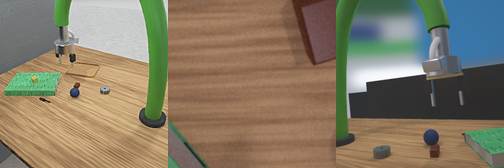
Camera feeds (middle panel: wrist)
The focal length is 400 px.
**Find the depth of the block at (322, 25). Give it in inches. Answer in JSON.**
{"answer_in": 7.0}

**how far between the block at (322, 25) and point (312, 44)
Give it in inches. Answer in JSON.**
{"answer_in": 0.4}

**between point (312, 44) and point (330, 114) which is further from camera
Answer in JSON.**
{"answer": "point (330, 114)"}

**Let me know the depth of point (202, 23). Give it in inches. Answer in JSON.**
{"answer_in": 7.6}

**What is the distance between the camera and point (269, 148) (inches)? Answer in JSON.**
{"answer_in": 8.8}

**How far does point (202, 23) sit from point (269, 148) (inches)? Answer in JSON.**
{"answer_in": 3.1}

